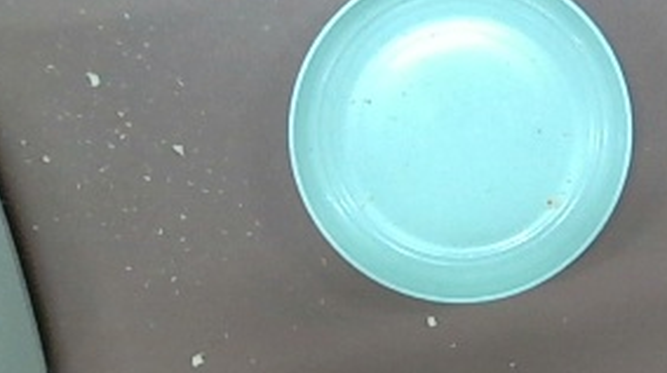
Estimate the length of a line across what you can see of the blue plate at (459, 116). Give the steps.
True size ≈ 19.7 cm
Edges: (290, 132), (630, 132)
Size in the image = 630 − 290 = 340 px
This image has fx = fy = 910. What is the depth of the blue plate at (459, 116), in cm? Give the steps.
Depth = focal length × true size / size in the image = 910 × 19.7 / 340 = 52.7 cm
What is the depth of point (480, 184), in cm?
54.9
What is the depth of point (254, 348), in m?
0.575
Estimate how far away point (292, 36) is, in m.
0.539
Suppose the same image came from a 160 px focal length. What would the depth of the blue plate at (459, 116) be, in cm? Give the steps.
Depth = focal length × true size / size in the image = 160 × 19.7 / 340 = 9.3 cm
